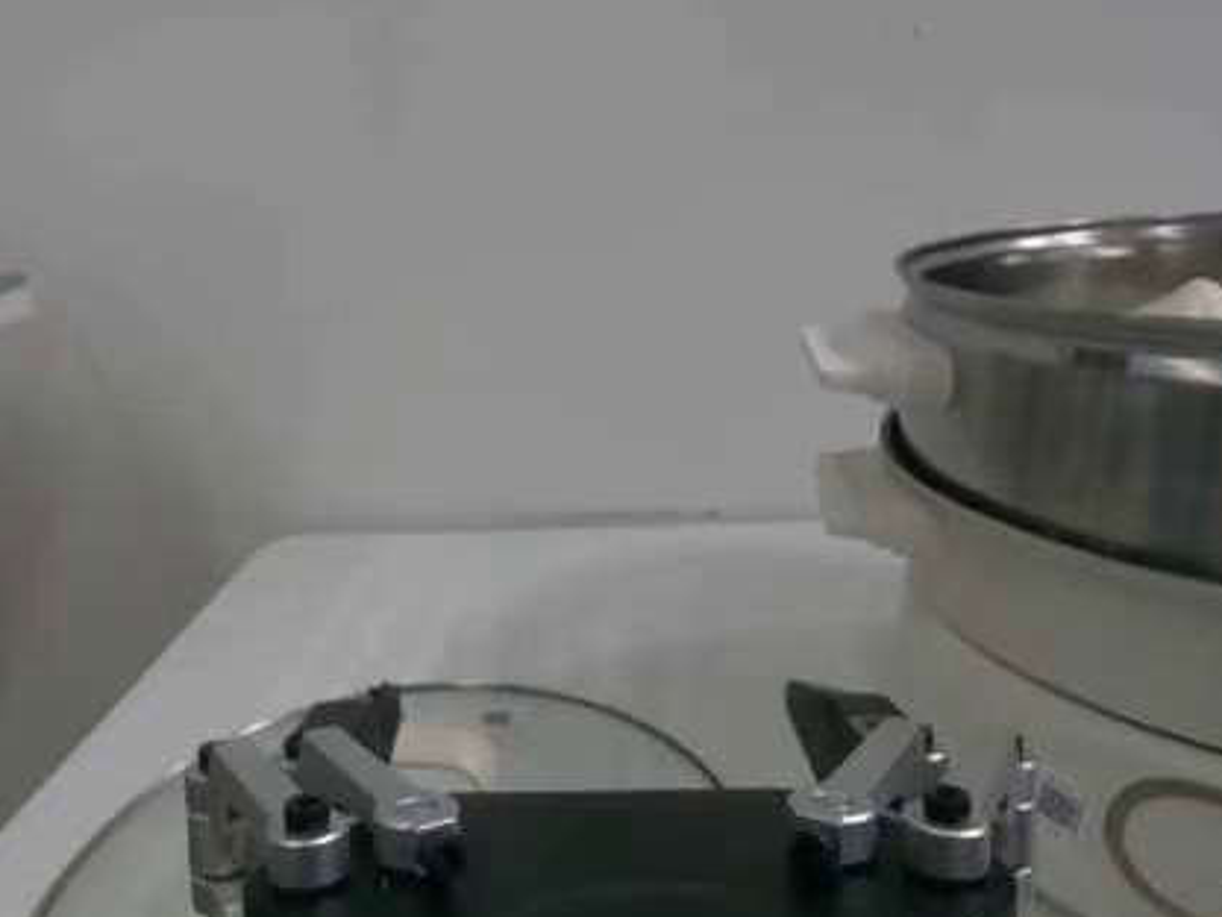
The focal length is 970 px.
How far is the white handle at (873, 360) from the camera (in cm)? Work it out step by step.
Physical size: about 4.8 cm
Edge pixels: (812, 360), (950, 360)
Size in the image = 950 - 812 = 138 px
Depth = focal length * physical size / size in the image = 970 * 4.8 / 138 = 33.7 cm
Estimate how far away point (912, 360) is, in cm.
33.8
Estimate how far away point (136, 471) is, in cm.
75.3
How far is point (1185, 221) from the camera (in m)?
0.455
